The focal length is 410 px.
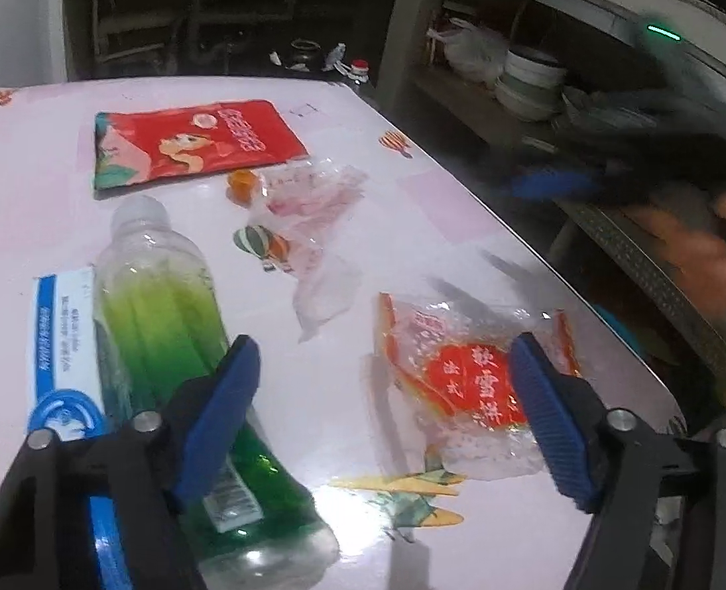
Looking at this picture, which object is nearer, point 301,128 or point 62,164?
point 62,164

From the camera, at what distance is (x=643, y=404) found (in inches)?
9.68

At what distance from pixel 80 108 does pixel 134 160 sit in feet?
0.570

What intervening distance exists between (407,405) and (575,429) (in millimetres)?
156

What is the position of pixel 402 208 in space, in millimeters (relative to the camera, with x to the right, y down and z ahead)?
(35, -76, 350)

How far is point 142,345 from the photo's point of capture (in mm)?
151

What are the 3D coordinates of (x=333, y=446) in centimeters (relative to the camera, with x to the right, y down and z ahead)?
(-1.6, 8.0, 20.5)

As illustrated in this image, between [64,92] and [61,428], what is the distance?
18.93 inches

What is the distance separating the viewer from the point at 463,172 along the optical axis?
1.271 metres

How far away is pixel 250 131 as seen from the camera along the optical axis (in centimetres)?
38.7

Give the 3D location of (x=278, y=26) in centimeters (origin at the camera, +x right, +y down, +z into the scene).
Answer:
(-32.3, -94.7, 121.1)

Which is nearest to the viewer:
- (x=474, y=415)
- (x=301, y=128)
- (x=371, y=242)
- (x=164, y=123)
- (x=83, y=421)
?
(x=83, y=421)

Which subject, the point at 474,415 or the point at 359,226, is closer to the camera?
the point at 474,415

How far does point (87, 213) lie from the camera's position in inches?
10.64

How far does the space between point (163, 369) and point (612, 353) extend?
303mm

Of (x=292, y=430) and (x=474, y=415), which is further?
(x=474, y=415)

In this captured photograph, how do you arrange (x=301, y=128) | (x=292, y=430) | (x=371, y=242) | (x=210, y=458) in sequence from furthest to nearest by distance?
(x=301, y=128), (x=371, y=242), (x=292, y=430), (x=210, y=458)

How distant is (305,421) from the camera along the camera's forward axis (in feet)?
0.692

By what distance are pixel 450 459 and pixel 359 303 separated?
118mm

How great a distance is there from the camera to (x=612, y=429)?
0.231 ft

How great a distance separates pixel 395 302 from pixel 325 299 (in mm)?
48

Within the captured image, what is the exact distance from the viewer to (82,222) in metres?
0.264

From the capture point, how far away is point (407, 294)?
285mm
